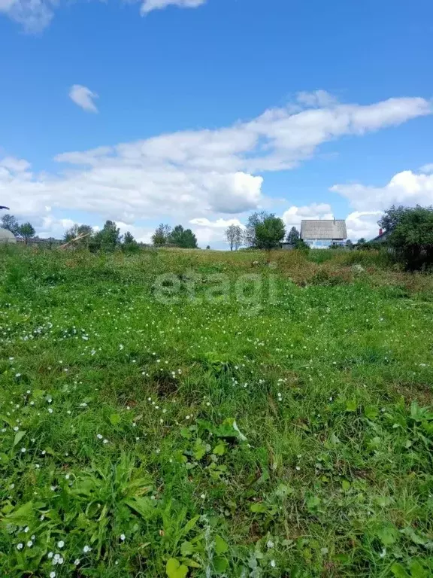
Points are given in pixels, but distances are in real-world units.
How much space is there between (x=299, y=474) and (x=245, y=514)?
550 mm

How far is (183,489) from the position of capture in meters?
2.59

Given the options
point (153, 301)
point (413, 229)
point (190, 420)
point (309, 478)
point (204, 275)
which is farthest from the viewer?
point (413, 229)

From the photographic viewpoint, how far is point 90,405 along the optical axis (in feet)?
11.2

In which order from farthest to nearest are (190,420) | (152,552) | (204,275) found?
(204,275), (190,420), (152,552)

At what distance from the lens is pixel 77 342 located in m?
4.71

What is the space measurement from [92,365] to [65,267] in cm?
632

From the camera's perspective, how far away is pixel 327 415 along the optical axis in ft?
11.1

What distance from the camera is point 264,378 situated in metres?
3.87

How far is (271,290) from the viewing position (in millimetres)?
8781

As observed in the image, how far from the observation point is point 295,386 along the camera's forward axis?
150 inches

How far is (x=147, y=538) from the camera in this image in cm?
223

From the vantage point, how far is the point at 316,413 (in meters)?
3.45

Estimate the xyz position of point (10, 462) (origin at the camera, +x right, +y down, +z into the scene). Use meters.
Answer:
(-1.56, 1.32, 2.72)

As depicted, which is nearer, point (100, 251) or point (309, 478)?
point (309, 478)

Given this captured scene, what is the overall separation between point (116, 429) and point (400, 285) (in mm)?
9606

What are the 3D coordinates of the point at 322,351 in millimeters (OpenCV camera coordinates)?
(1402, 823, 4758)

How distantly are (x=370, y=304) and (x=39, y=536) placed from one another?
288 inches

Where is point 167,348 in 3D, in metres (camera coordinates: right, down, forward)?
(-0.60, 0.73, 4.38)

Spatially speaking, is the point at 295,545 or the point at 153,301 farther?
the point at 153,301

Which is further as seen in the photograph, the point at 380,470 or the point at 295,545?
the point at 380,470

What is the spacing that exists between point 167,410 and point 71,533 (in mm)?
1322

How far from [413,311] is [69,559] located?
732 centimetres
